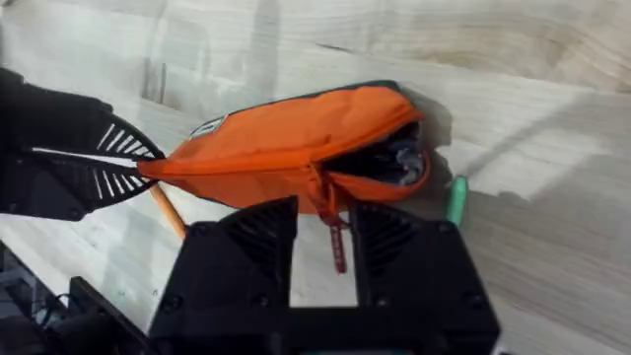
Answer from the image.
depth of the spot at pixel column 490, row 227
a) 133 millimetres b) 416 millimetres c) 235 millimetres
c) 235 millimetres
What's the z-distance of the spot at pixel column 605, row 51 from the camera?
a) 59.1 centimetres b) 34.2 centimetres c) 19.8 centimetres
c) 19.8 centimetres
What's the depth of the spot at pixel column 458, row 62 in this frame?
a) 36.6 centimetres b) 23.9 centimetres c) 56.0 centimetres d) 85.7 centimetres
b) 23.9 centimetres
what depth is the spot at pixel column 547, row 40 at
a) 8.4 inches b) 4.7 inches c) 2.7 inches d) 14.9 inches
a) 8.4 inches
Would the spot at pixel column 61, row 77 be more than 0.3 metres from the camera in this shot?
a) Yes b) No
a) Yes
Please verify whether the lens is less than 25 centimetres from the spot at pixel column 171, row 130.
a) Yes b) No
b) No
